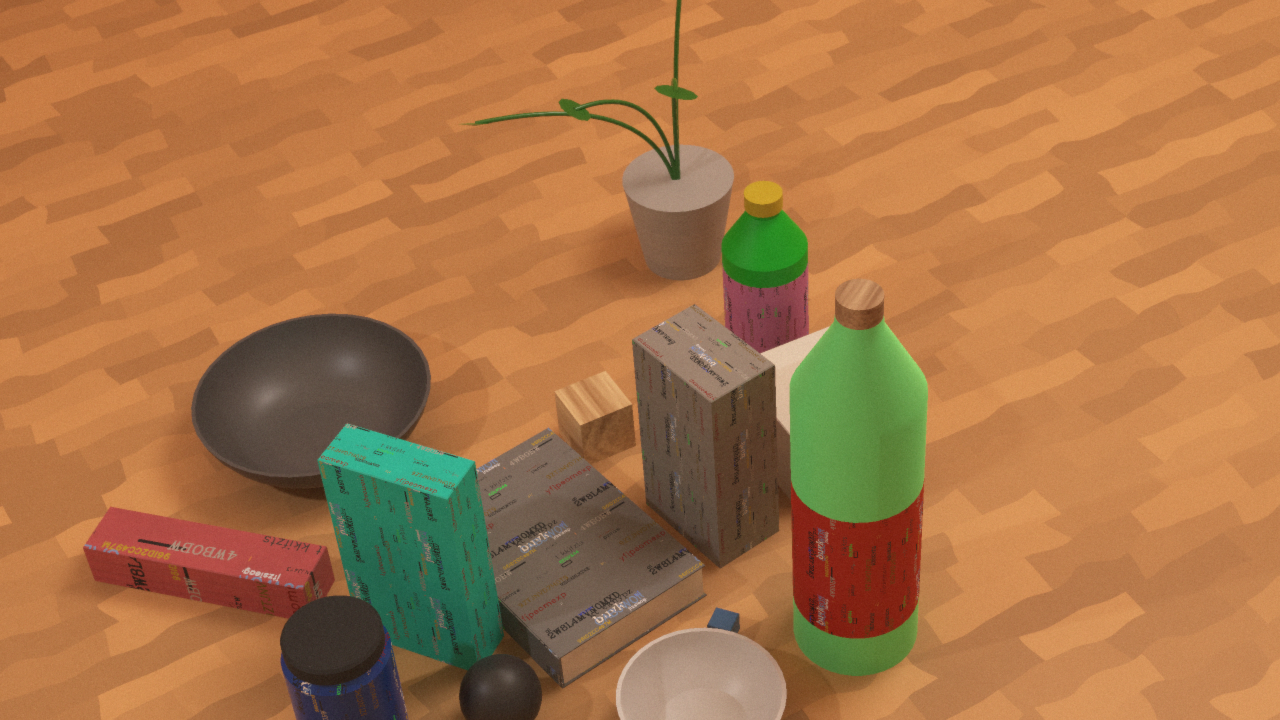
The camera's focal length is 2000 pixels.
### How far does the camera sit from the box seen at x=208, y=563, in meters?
about 1.46 meters

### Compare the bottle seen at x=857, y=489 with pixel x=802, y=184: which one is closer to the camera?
the bottle seen at x=857, y=489

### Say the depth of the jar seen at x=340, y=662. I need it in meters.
about 1.28 meters

